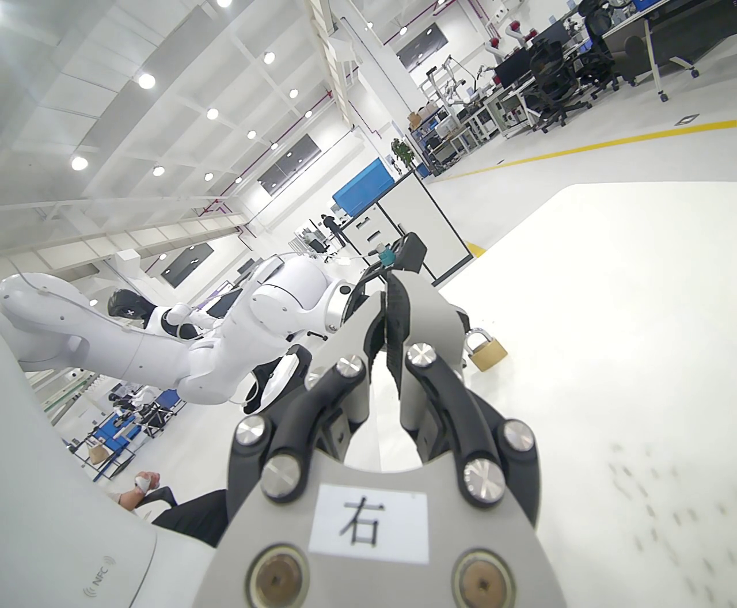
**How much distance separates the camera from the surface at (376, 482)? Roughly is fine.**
About 3 inches.

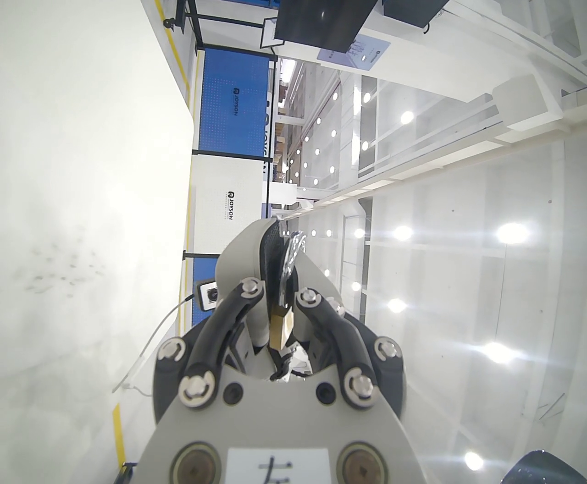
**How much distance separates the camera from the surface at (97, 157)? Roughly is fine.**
About 9 inches.

